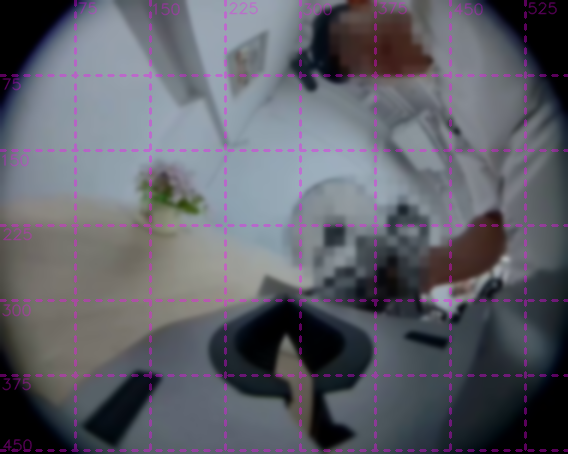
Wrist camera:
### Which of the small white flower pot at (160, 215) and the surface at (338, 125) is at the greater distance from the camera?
the surface at (338, 125)

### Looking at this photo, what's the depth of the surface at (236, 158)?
1.32 m

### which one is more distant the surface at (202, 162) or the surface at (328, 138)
the surface at (328, 138)

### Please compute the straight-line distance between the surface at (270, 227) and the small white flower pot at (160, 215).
1.26 m

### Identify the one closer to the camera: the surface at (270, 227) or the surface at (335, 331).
the surface at (335, 331)

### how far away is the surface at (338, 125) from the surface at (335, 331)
2.09 m

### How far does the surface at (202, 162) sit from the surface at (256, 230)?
0.88 m

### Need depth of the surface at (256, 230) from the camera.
1.49 m

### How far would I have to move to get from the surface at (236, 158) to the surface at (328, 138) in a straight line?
1.15 m

